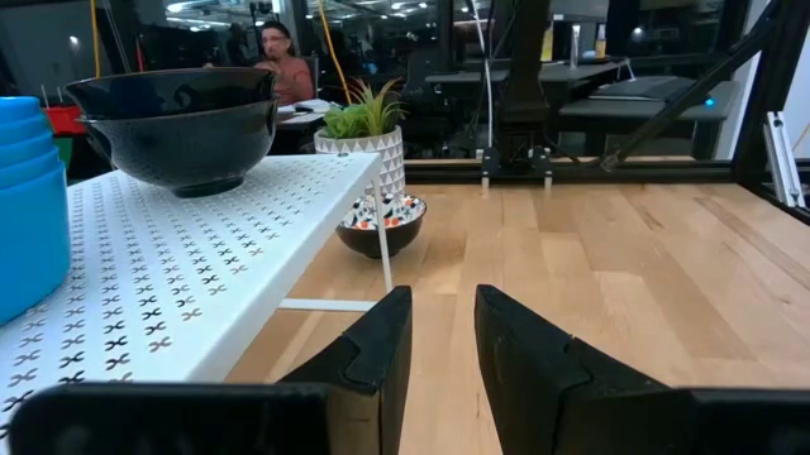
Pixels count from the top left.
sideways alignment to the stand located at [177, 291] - 9.9 centimeters to the left
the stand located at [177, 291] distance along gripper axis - 4.3 centimeters
